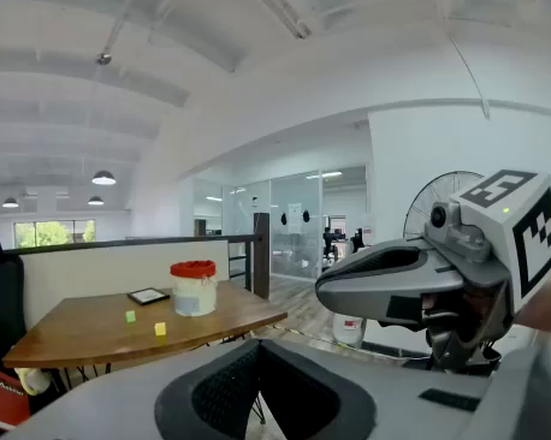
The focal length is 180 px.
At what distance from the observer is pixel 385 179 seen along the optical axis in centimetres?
136.1

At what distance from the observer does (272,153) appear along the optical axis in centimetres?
422.5

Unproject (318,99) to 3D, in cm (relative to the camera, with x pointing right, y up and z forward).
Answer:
(43.7, 122.8, 170.1)

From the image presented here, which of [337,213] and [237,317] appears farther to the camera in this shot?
[337,213]

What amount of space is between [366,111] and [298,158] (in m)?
2.461

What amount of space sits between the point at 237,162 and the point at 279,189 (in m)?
1.465

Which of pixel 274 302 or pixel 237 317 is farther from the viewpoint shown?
pixel 274 302

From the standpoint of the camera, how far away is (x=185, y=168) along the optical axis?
10.212ft

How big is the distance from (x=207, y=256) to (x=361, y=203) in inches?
141.55

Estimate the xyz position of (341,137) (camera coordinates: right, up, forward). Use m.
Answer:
(1.285, 1.637, 3.430)

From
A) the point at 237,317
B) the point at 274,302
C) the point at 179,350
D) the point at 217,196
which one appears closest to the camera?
the point at 179,350

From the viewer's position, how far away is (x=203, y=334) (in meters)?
0.471

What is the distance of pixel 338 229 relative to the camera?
417.1 centimetres

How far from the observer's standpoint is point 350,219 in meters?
4.030

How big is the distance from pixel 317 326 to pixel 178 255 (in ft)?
5.489

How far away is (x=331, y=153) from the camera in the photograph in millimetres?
3536

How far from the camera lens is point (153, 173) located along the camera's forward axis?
402.1cm

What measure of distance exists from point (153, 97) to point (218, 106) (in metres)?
1.561

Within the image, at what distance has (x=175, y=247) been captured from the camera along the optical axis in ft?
3.816

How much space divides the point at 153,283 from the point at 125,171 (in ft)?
19.503

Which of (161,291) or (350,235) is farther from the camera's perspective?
(350,235)

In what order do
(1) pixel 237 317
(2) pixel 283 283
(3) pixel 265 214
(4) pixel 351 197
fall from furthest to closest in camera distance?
(4) pixel 351 197, (2) pixel 283 283, (3) pixel 265 214, (1) pixel 237 317

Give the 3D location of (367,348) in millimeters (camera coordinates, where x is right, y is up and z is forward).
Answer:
(870, -1130, 1315)
